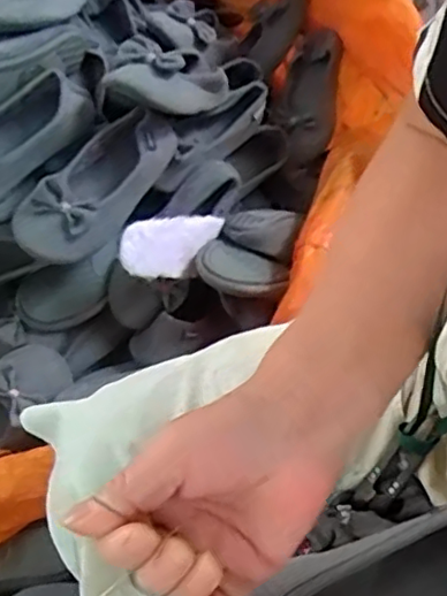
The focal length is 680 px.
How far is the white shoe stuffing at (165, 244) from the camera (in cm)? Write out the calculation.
Edge pixels: (120, 239), (217, 237)
True size: about 11.5 cm
Apparent size = sqrt((217 - 120)^2 + (239 - 237)^2) = 97 px
Distance = focal length * true size / apparent size = 680 * 11.5 / 97 = 80.6 cm
